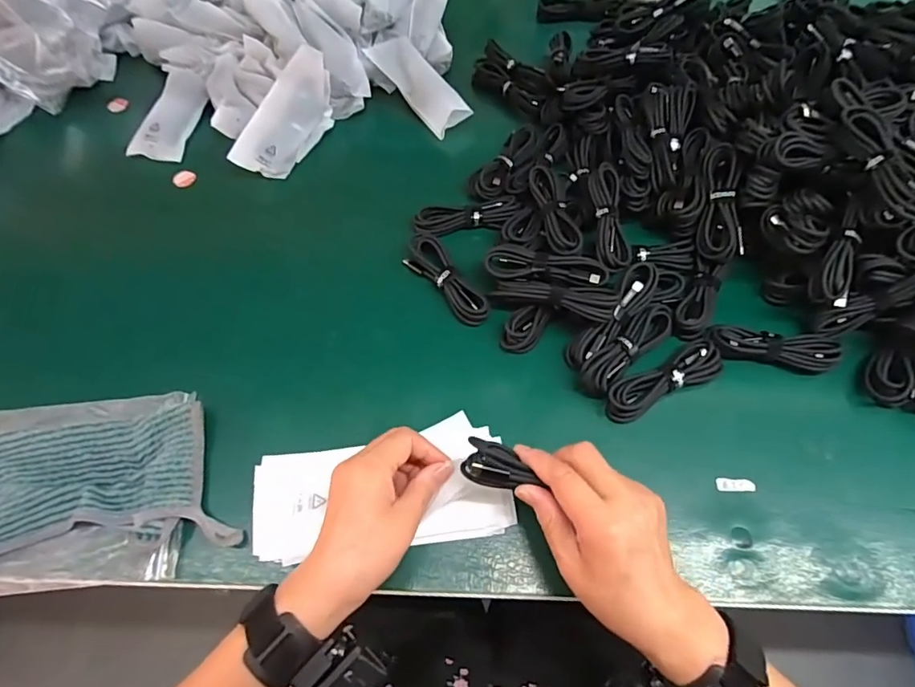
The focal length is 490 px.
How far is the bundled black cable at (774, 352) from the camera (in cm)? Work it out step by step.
Endpoints: (706, 337), (842, 350)
Physical span: about 12.1 cm
Span in the image = sqrt((842 - 706)^2 + (350 - 337)^2) = 137 px
Depth = focal length * physical span / span in the image = 490 * 12.1 / 137 = 43.3 cm
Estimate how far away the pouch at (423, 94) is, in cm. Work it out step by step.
Endpoints: (381, 42), (454, 126)
Physical span: about 13.3 cm
Span in the image = sqrt((454 - 381)^2 + (126 - 42)^2) = 111 px
Depth = focal length * physical span / span in the image = 490 * 13.3 / 111 = 58.7 cm
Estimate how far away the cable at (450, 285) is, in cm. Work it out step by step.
Endpoints: (410, 241), (486, 319)
Physical span: about 10.6 cm
Span in the image = sqrt((486 - 410)^2 + (319 - 241)^2) = 109 px
Depth = focal length * physical span / span in the image = 490 * 10.6 / 109 = 47.7 cm
